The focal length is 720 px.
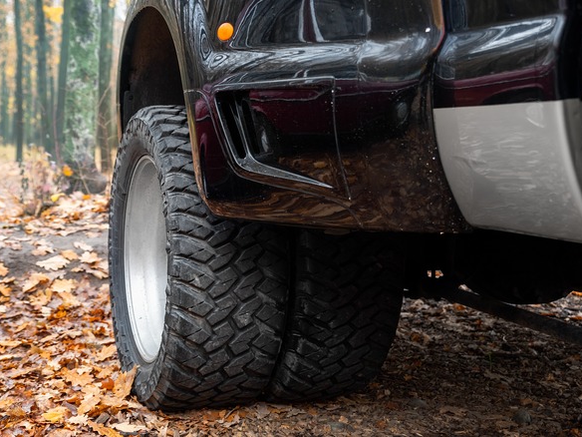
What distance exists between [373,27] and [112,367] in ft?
7.46

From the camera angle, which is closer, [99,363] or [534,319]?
[534,319]

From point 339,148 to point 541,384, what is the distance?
1.97 m

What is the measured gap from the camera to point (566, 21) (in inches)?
48.9

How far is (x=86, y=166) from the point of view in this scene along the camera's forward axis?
9.60 metres

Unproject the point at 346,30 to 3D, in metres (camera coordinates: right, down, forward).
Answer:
(0.13, -0.44, 1.67)

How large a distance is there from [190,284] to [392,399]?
1048mm

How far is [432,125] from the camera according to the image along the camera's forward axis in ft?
4.87

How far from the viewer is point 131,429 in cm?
253

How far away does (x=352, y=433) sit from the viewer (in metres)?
2.52

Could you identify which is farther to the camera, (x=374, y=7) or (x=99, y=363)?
(x=99, y=363)

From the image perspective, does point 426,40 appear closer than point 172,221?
Yes

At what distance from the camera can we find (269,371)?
8.22ft

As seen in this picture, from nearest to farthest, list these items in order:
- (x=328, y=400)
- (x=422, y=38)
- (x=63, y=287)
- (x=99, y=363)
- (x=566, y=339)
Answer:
(x=422, y=38), (x=566, y=339), (x=328, y=400), (x=99, y=363), (x=63, y=287)

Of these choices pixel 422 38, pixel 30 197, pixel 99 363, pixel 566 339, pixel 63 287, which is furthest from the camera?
pixel 30 197

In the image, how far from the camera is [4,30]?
109 ft

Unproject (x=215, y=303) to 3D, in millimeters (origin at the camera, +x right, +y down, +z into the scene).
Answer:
(-246, 279, 2345)

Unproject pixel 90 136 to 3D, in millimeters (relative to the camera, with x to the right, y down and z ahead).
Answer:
(-2832, -1160, 10094)

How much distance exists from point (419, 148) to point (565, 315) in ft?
10.3

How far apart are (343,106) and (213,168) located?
0.54 m

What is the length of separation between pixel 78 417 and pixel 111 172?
7333 millimetres

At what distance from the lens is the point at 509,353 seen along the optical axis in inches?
140

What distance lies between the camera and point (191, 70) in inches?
83.4
